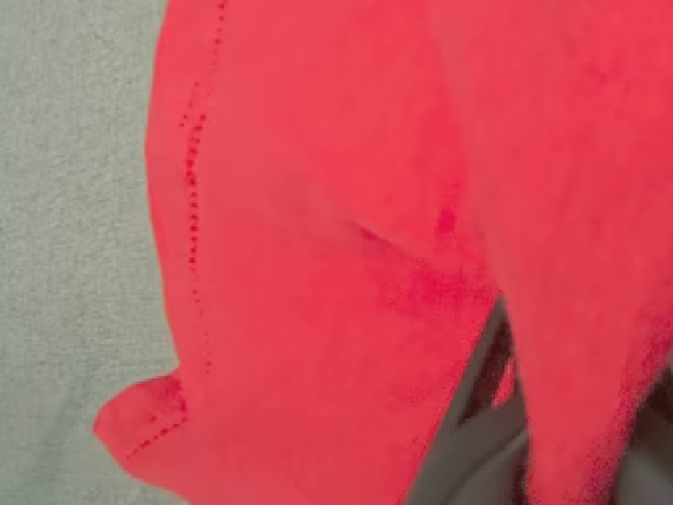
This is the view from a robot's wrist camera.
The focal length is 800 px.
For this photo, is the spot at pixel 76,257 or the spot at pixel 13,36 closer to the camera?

the spot at pixel 76,257

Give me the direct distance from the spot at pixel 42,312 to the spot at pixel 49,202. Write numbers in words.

forty-two millimetres

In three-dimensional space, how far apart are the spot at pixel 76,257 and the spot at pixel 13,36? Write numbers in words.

one hundred eighteen millimetres

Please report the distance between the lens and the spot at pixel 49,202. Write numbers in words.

three hundred forty-two millimetres

